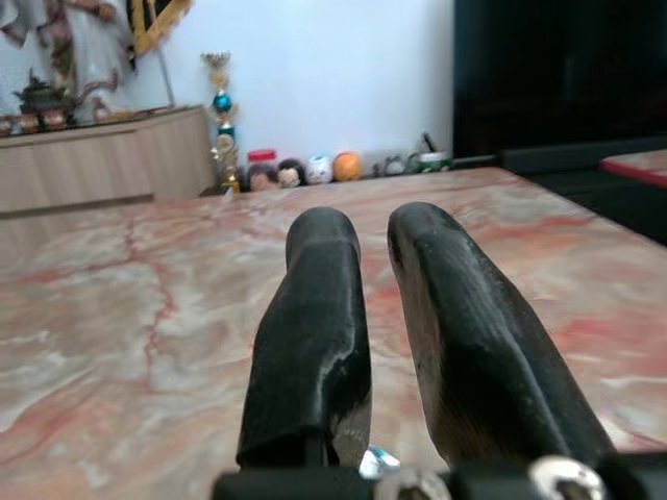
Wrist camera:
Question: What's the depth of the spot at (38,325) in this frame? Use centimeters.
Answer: 44.7 centimeters

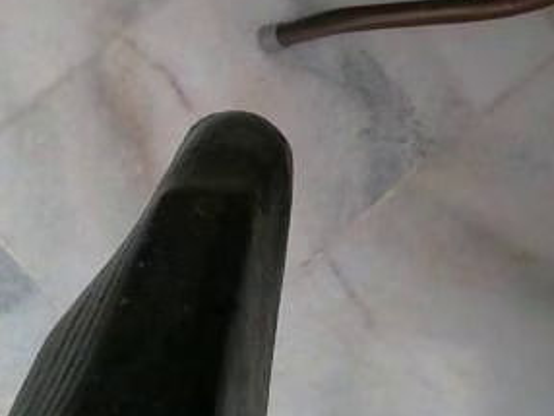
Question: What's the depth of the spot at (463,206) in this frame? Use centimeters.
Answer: 68.5 centimeters

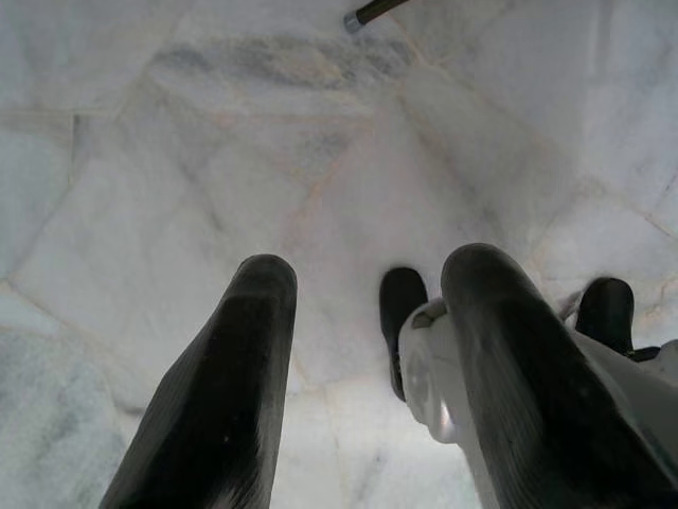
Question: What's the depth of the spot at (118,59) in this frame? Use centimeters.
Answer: 61.9 centimeters

